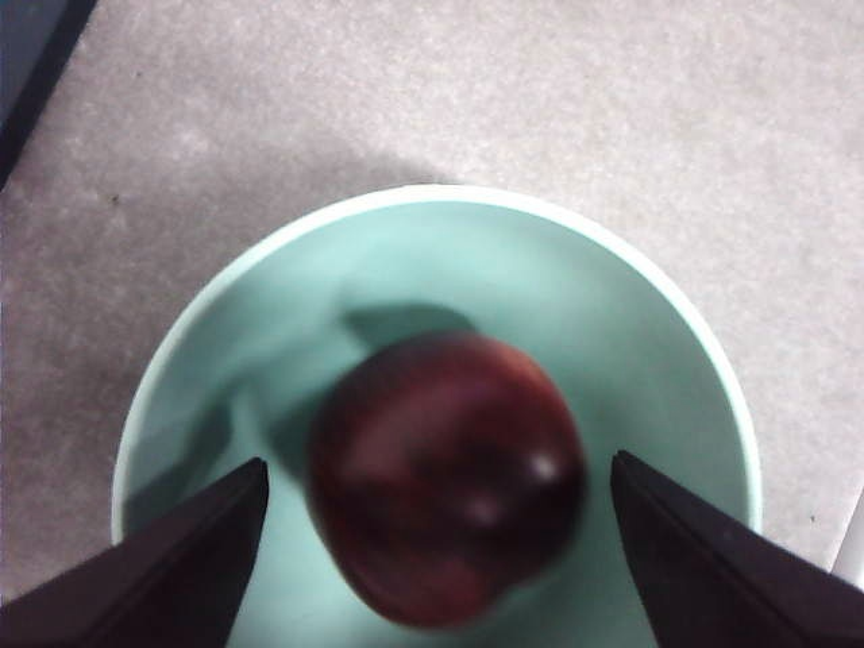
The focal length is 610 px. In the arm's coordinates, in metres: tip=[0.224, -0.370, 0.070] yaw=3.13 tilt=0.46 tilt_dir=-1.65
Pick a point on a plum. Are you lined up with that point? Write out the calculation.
Plum: pixel (446, 478)
Spot straight below the gripper: (447, 472)
Offset right in the image ≈ 0.000 m
Offset up in the image ≈ 0.001 m
Image right, in the arm's axes = (cos(yaw), sin(yaw)) = (cos(3.13), sin(3.13)) = (-1.000, 0.012)
Image up, in the arm's axes = (-sin(yaw), cos(yaw)) = (-0.012, -1.000)
Move = offset right × image right + offset up × image up = 0.000 × (-1.000, 0.012) + 0.001 × (-0.012, -1.000) = (0.000, -0.001) m
Goal = tip + move = (0.224, -0.370) + (0.000, -0.001) = (0.224, -0.371) m
Distance to move = √(0.000² + (-0.001)²) = 0.001 m
Lined up (within 0.02 m)? 0.001 < 0.02, so yes
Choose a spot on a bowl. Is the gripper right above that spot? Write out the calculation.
Bowl: pixel (635, 351)
Spot straight below the gripper: (447, 472)
Offset right in the image ≈ 0.044 m
Offset up in the image ≈ 0.025 m
Image right, in the arm's axes = (cos(yaw), sin(yaw)) = (cos(3.13), sin(3.13)) = (-1.000, 0.012)
Image up, in the arm's axes = (-sin(yaw), cos(yaw)) = (-0.012, -1.000)
Move = offset right × image right + offset up × image up = 0.044 × (-1.000, 0.012) + 0.025 × (-0.012, -1.000) = (-0.044, -0.024) m
Goal = tip + move = (0.224, -0.370) + (-0.044, -0.024) = (0.180, -0.394) m
Distance to move = √((-0.044)² + (-0.024)²) = 0.050 m
Lined up (within 0.02 m)? 0.050 ≥ 0.02, so no
